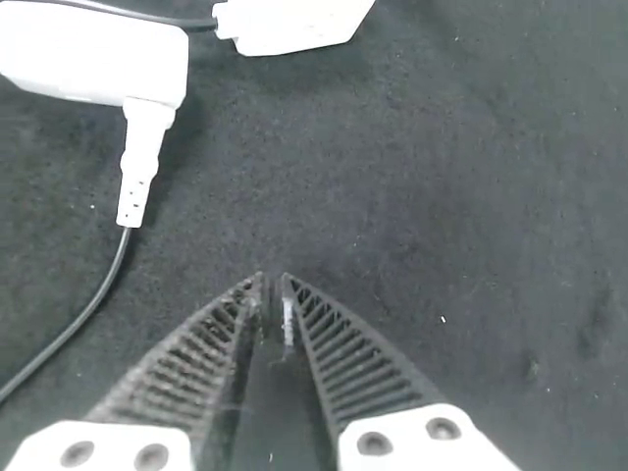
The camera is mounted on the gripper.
Query: Camera-to-spot at [568, 416] range?
a: 11.0 centimetres
b: 19.9 centimetres
Result: b
Query: Camera-to-spot at [554, 365] range?
a: 32.3 centimetres
b: 52.4 centimetres
c: 12.3 centimetres
d: 19.9 centimetres
Result: d
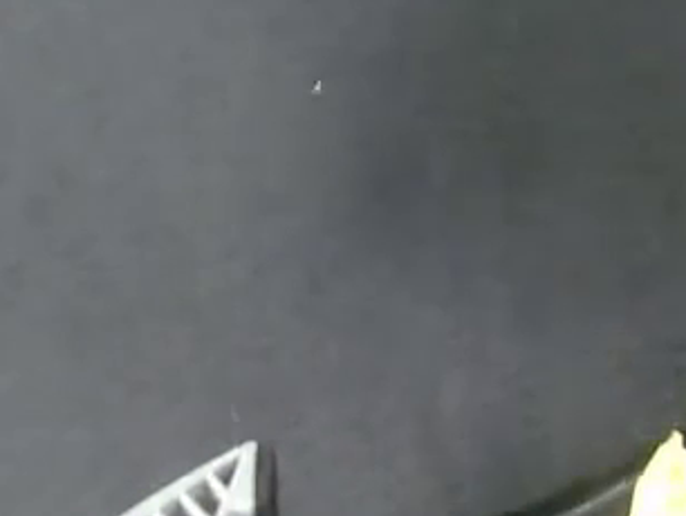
Query: Camera-to-spot at [175, 84] range?
a: 67.2 centimetres
b: 31.9 centimetres
c: 15.2 centimetres
Result: c
Query: Camera-to-spot at [411, 384] range?
a: 33.5 centimetres
b: 154.4 centimetres
c: 15.6 centimetres
d: 72.0 centimetres
Result: c
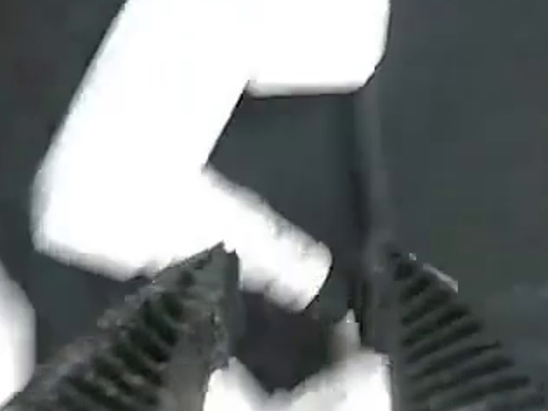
Query: Camera-to-spot at [85, 351] range?
a: 15.3 centimetres
b: 10.4 centimetres
c: 22.3 centimetres
Result: b
Query: Camera-to-spot at [51, 309] range?
a: 16.8 centimetres
b: 43.3 centimetres
c: 27.0 centimetres
Result: a
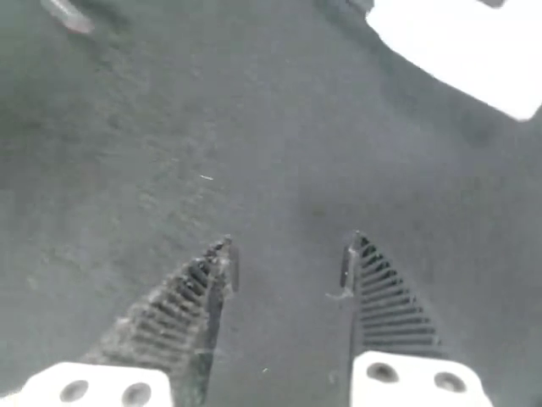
Query: Camera-to-spot at [321, 366] range?
a: 30.8 centimetres
b: 50.7 centimetres
c: 18.8 centimetres
Result: c
Query: Camera-to-spot at [481, 161] range?
a: 22.8 centimetres
b: 15.8 centimetres
c: 47.3 centimetres
d: 32.8 centimetres
Result: b
